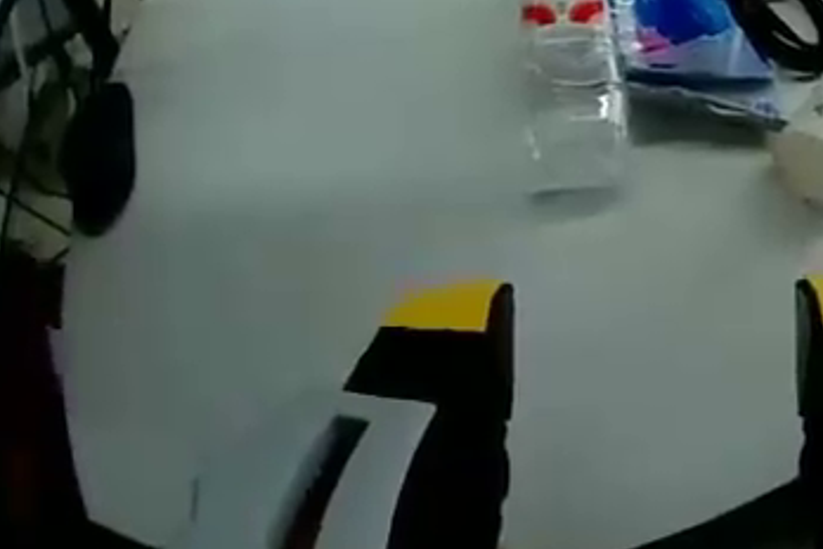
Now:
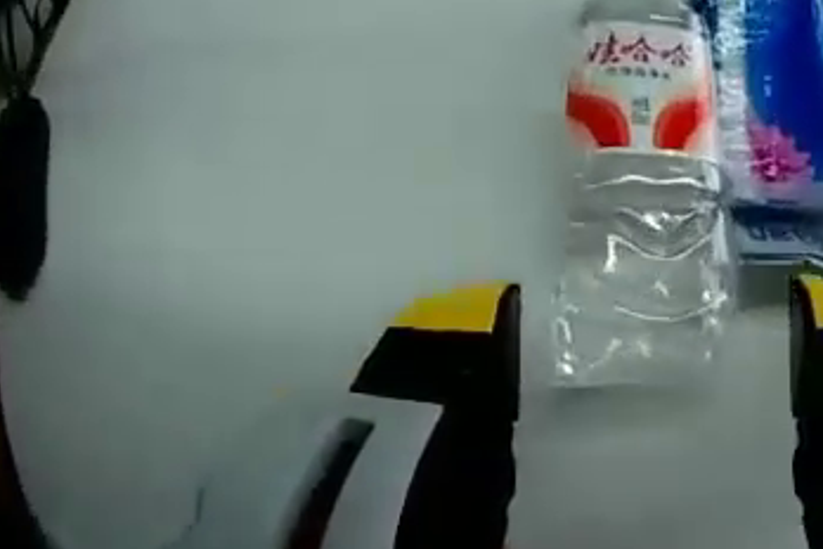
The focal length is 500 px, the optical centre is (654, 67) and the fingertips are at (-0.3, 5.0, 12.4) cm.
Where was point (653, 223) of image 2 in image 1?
[580, 84]
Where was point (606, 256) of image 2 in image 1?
[555, 109]
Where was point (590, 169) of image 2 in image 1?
[538, 53]
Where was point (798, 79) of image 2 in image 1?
[670, 4]
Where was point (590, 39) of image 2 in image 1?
out of view
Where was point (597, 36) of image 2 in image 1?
out of view
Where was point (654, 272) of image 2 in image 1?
[586, 116]
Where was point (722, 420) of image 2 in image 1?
[646, 211]
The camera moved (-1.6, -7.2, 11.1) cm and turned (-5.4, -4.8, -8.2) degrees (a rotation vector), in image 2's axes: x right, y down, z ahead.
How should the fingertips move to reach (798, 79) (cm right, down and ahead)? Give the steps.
In image 1: (670, 4)
Lens distortion: small
With the camera's turn undone = (670, 4) rotated by (5.4, 4.8, 8.2) degrees = (725, -39)
Disparity in y = -39 - 79 = -118 px
Pixels from centre = -39 - 67 = -106 px
Depth = (focal length * move down - pixels from centre * move ahead) / disparity = (500 * (-7.2) - (-106) * 11.1) / (-118) = (-3600 - (-1176.6)) / (-118) = -2423.4 / (-118) = 20.5 cm
Right of the camera: about 6.1 cm
Down from the camera: about 0.5 cm
From the fingertips = (right, down, depth) - fingertips = (6.1, 0.5, 20.5) - (-0.3, 5.0, 12.4) = (6.4, -4.5, 8.1) cm
Between the fingers? no
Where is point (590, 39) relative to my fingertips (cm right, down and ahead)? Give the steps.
In image 1: out of view, so can't triangulate
Depth by eye: about 15.8 cm
Right of the camera = (x - centre x) * depth / focal length = (590 - 654) * 15.8 / 500 = -2.0 cm
Down from the camera = (y - centre y) * depth / focal length = (39 - 67) * 15.8 / 500 = -0.9 cm
From the fingertips = (right, down, depth) - fingertips = (-2.0, -0.9, 15.8) - (-0.3, 5.0, 12.4) = (-1.7, -5.9, 3.4) cm
Between the fingers? no
